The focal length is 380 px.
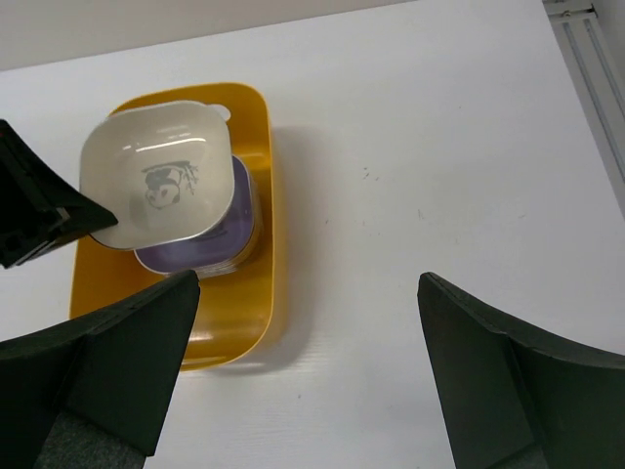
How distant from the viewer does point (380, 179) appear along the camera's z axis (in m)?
0.504

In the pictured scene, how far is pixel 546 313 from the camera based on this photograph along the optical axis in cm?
42.3

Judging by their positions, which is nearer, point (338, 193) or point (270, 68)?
point (338, 193)

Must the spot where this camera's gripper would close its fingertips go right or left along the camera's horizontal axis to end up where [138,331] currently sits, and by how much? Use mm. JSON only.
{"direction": "left", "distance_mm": 43}

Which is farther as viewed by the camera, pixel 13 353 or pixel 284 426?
pixel 284 426

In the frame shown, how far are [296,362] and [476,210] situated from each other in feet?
0.931

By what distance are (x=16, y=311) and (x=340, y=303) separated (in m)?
0.434

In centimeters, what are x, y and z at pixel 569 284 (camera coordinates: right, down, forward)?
(28.2, 6.0, 43.0)

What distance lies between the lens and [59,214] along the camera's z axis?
281 mm

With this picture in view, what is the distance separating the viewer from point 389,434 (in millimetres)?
404

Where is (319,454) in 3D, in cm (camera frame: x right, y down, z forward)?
(-0.1, 23.8, 40.5)

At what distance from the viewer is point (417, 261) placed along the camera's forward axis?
0.461 meters

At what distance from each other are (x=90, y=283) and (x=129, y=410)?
1.160 feet

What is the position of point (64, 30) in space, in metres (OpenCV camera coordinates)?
(-0.410, -0.321, 0.606)

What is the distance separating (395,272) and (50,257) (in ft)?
1.546

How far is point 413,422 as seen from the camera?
0.404 metres

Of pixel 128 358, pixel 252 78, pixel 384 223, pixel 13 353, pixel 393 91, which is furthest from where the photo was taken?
pixel 252 78

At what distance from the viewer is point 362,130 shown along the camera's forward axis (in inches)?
20.95

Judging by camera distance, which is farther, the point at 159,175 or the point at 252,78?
the point at 252,78

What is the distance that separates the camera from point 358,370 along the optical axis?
0.428 meters

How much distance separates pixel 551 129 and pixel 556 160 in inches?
1.85

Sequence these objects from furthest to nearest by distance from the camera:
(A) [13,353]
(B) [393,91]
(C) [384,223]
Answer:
(B) [393,91] → (C) [384,223] → (A) [13,353]

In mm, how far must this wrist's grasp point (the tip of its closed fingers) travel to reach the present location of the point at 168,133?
308

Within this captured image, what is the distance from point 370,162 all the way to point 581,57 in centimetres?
35.3

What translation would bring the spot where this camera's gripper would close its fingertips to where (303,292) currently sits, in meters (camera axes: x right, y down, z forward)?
(-0.016, 0.055, 0.317)

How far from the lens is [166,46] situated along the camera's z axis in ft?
2.083

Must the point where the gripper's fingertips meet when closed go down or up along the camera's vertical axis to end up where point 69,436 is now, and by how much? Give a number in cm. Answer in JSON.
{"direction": "down", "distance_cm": 2.1}
